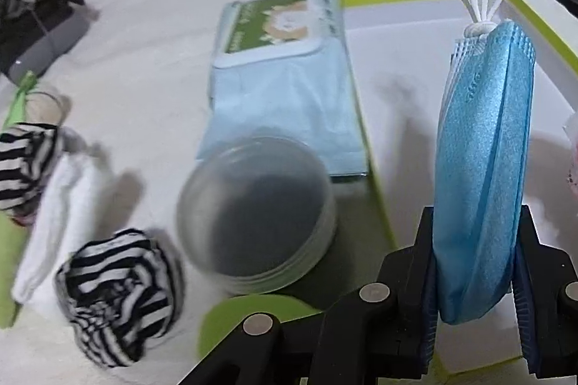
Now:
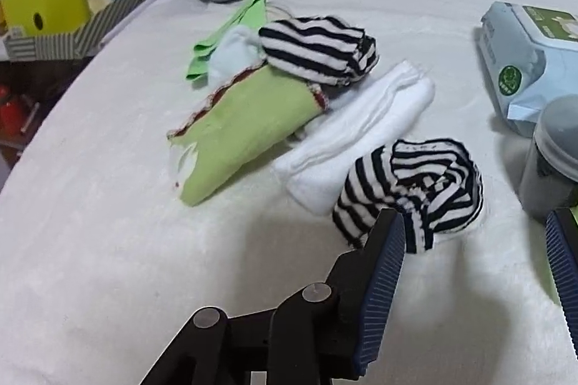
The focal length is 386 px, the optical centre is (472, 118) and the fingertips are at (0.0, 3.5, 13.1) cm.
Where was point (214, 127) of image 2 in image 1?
out of view
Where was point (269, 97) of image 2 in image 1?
out of view
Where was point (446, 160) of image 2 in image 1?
[128, 258]
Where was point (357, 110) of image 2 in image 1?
[41, 224]
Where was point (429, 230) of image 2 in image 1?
[127, 342]
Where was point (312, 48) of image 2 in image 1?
out of view
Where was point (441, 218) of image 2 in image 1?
[138, 326]
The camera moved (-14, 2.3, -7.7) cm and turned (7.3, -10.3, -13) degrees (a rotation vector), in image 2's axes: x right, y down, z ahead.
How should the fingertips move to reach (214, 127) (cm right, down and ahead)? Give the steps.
Same point in image 1: out of view, so can't triangulate
Depth by eye ~ 18.3 cm
Right of the camera ~ -14.6 cm
Down from the camera ~ 0.5 cm
From the fingertips = (right, down, depth) - fingertips = (-14.6, 0.5, 18.3) - (0.0, 3.5, 13.1) = (-14.6, -3.0, 5.2) cm
Is that point where the fingertips would close? no
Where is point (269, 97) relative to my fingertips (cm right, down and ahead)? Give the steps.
Same point in image 1: out of view, so can't triangulate
Depth by eye ~ 18.6 cm
Right of the camera ~ -10.9 cm
Down from the camera ~ -1.1 cm
From the fingertips = (right, down, depth) - fingertips = (-10.9, -1.1, 18.6) - (0.0, 3.5, 13.1) = (-10.9, -4.6, 5.5) cm
Is that point where the fingertips would close? no
